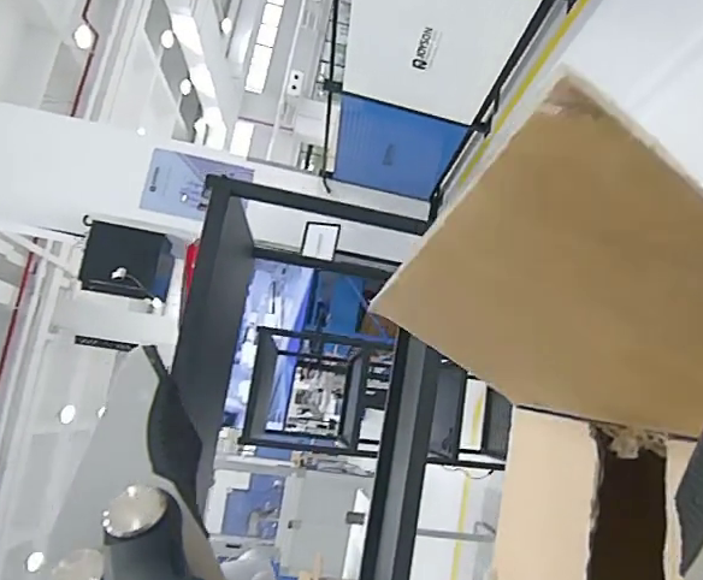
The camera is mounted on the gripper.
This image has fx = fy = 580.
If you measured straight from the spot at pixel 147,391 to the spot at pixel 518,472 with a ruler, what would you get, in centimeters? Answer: Best guess: 30 centimeters.
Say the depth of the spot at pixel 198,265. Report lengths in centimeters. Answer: The camera is 83 centimeters from the spot at pixel 198,265.
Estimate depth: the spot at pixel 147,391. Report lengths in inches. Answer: 4 inches from the camera.
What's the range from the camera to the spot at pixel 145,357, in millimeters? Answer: About 117 millimeters.
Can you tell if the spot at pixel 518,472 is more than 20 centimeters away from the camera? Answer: Yes.
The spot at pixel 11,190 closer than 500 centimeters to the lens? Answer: Yes.
